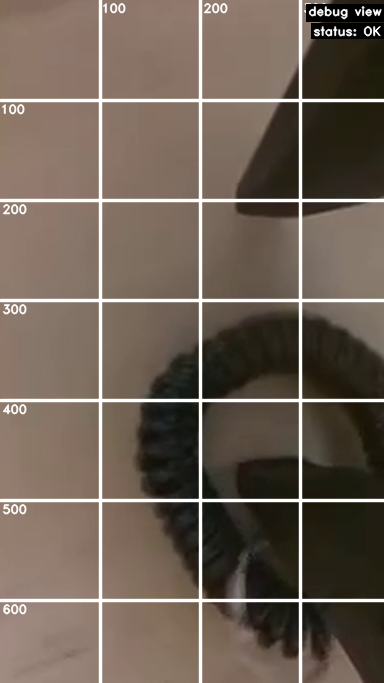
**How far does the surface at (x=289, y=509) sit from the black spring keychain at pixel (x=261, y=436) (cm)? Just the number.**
1.9

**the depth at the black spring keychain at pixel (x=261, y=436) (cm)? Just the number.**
9.9

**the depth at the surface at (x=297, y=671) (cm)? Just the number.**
9.5

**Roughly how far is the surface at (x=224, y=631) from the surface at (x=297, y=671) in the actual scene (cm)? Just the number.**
1.3

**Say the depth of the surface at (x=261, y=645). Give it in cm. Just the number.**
9.2

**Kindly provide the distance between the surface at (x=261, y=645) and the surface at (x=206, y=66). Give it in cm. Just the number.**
8.9

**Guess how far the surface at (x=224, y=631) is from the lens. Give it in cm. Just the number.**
9.3

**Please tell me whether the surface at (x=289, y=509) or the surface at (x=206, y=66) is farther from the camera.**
surface at (x=206, y=66)

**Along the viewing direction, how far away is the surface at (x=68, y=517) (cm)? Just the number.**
8.9

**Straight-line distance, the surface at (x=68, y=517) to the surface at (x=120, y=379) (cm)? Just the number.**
2.1

